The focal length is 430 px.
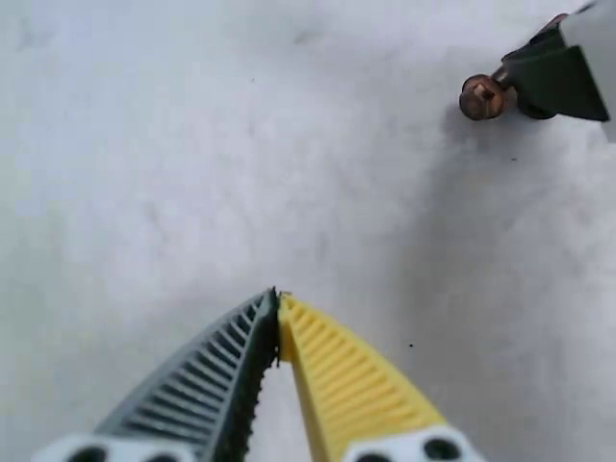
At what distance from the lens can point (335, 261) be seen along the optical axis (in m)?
0.172

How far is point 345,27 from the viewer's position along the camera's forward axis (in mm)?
218

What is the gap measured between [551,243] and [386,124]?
0.272 feet

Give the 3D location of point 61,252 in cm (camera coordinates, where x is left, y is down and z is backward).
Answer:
(10.5, 0.9, -18.4)

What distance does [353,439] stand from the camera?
81 millimetres

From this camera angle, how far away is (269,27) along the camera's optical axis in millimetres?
223

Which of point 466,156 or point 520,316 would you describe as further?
point 466,156

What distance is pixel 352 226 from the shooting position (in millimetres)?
177

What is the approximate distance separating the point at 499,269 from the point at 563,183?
0.047m

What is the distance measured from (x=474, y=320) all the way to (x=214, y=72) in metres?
0.164

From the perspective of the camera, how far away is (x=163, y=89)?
0.701ft

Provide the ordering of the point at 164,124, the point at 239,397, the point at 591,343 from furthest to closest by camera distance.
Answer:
the point at 164,124
the point at 591,343
the point at 239,397

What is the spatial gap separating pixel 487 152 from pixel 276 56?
4.34 inches

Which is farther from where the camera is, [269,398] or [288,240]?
[288,240]

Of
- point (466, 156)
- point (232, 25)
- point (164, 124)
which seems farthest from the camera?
point (232, 25)

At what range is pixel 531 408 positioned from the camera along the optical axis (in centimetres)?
14.6

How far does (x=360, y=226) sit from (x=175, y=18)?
0.505ft

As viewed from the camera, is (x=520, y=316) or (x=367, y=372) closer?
(x=367, y=372)

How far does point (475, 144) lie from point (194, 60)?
14.2 cm

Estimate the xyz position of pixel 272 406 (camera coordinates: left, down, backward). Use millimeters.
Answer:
(13, 62, -154)

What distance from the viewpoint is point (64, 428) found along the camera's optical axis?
0.157 metres

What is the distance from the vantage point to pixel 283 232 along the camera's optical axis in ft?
0.587

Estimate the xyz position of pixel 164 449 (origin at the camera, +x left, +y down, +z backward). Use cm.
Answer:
(2.4, 3.6, -7.2)
